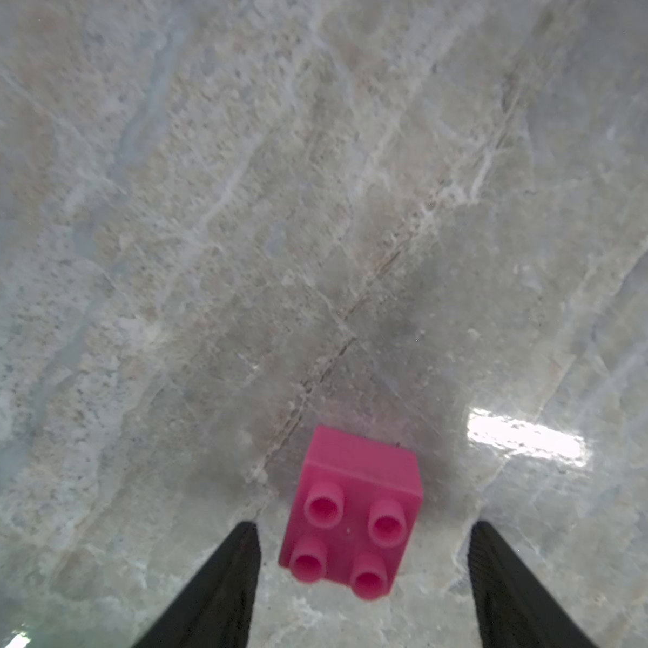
In the wrist image, what vertical offset does the pink brick at pixel 359,489 have from the end effector's pointing axis (cm)?
1.6 cm up
What's the depth to the pink brick at pixel 359,489?
1. 8.8 cm
2. 5.1 cm
1
